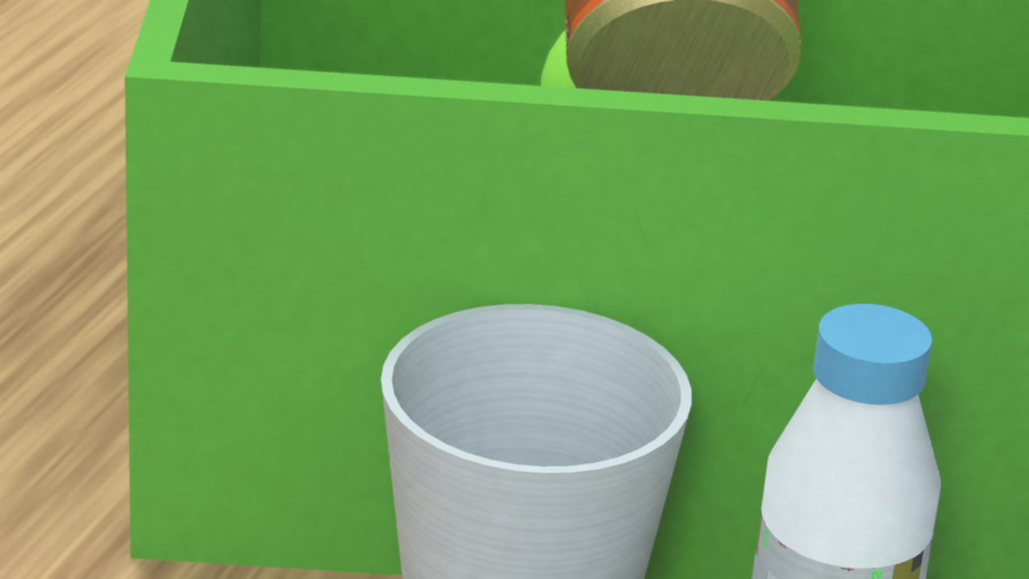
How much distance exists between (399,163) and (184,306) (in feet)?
0.27

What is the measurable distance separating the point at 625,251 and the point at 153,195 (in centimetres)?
13.9

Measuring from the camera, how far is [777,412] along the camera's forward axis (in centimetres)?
83.3

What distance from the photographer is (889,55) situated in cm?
108.9

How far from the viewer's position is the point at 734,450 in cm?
84.1

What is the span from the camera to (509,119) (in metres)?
0.78

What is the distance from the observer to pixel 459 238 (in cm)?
80.5

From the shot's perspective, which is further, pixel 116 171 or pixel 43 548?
pixel 116 171

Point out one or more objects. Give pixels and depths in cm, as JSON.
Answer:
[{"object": "bottle", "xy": [854, 457], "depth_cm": 72.6}]

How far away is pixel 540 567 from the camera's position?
761 mm

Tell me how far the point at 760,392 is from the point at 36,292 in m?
0.30

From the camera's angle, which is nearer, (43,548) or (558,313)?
(558,313)

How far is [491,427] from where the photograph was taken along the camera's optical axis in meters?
0.82

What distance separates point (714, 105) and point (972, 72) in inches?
13.06

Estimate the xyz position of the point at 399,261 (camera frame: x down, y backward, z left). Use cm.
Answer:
(-0.8, -80.9, 3.4)

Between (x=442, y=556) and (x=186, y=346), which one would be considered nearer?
(x=442, y=556)

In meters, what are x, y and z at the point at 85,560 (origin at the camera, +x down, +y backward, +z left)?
(0.086, -0.864, 0.136)

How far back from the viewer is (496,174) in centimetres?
79.4
